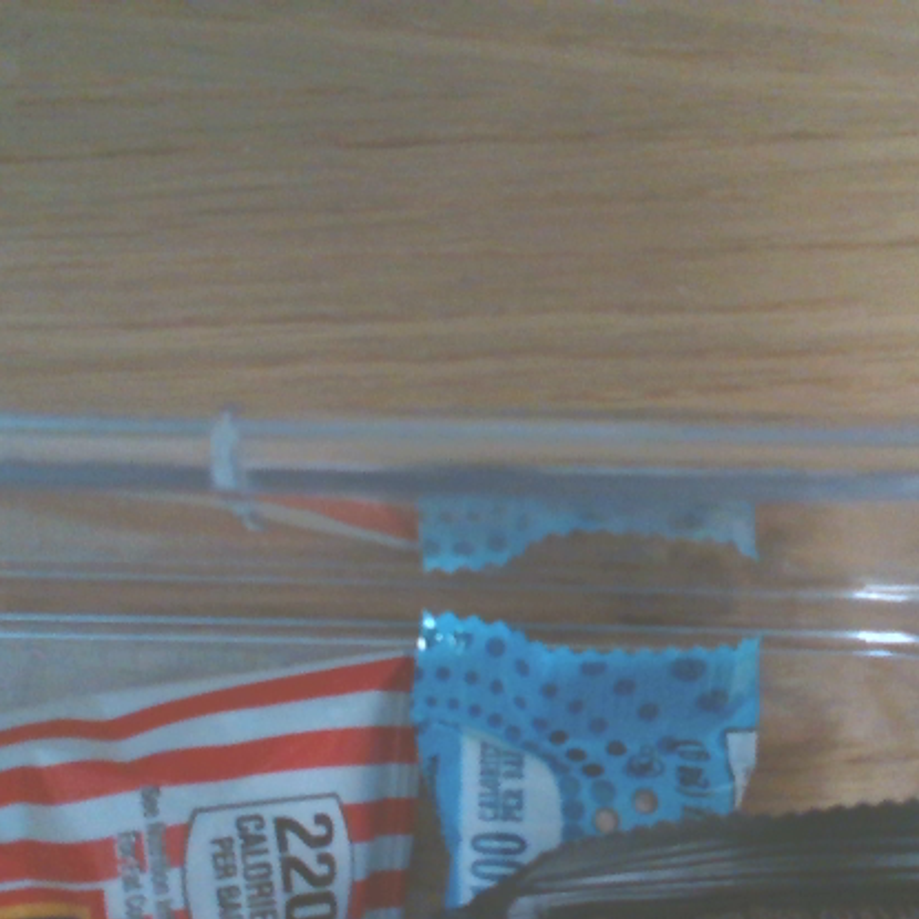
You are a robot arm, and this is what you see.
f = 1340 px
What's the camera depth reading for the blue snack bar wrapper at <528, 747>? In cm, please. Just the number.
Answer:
15.5
